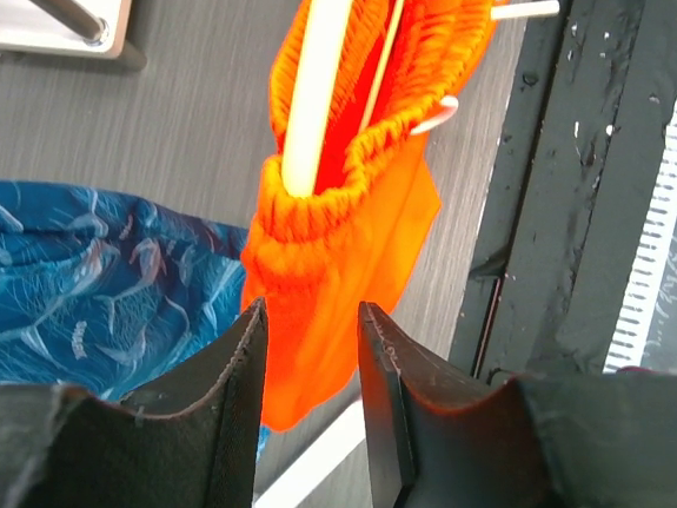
- Which is nearer to us in this shot, the spot at pixel column 126, row 73 or the spot at pixel column 532, row 356?
- the spot at pixel column 532, row 356
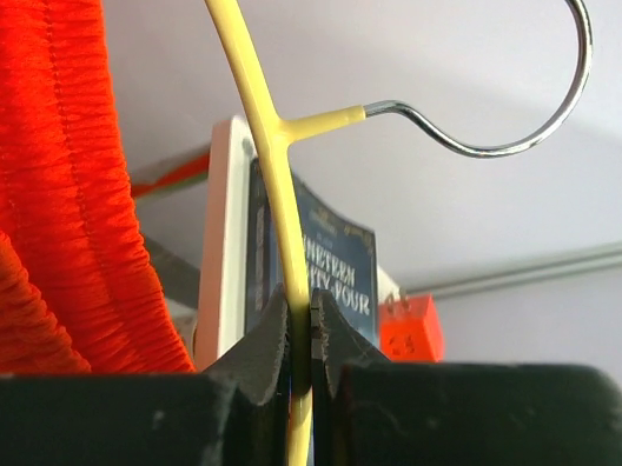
- Which is nearer to us in this shot, the spot at pixel column 180, row 107 or the spot at pixel column 74, row 238?
- the spot at pixel column 74, row 238
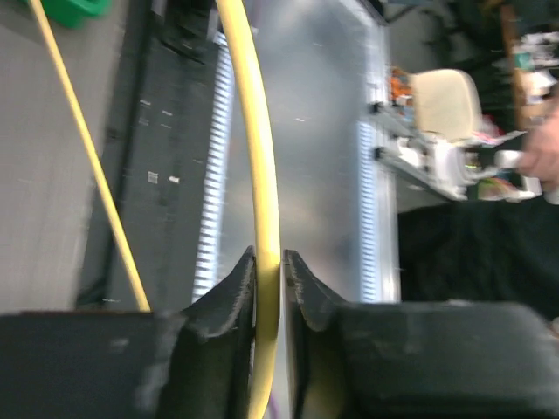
- Which is nearer to us in this shot, the spot at pixel column 290, row 129 or the spot at pixel column 386, row 89?
- the spot at pixel column 290, row 129
